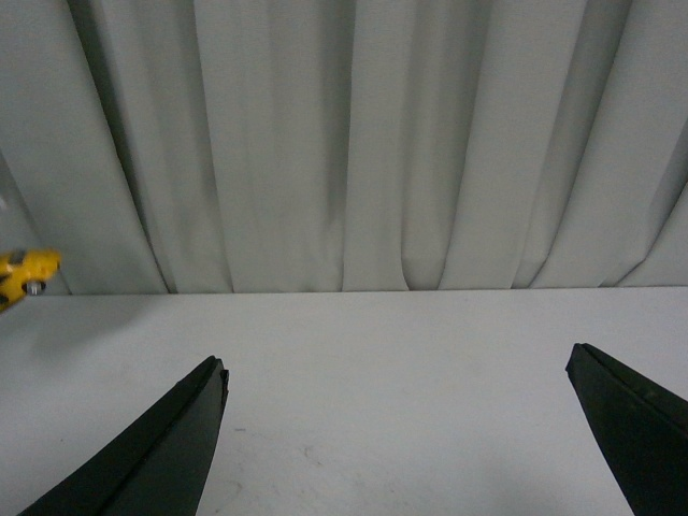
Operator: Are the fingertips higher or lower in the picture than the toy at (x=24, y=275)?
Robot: lower
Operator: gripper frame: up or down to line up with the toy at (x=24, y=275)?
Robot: down
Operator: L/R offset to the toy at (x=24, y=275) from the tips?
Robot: 28.7 cm left
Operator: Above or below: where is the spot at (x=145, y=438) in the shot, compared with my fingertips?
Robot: below
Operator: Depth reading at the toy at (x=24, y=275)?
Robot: 36.8 cm
